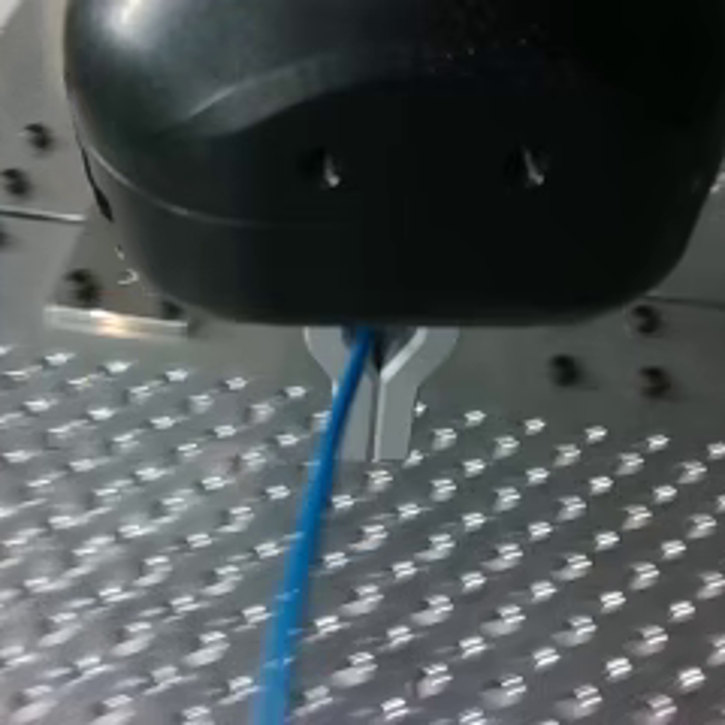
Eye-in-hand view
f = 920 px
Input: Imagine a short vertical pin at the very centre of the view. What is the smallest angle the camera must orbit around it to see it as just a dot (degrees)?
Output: 42
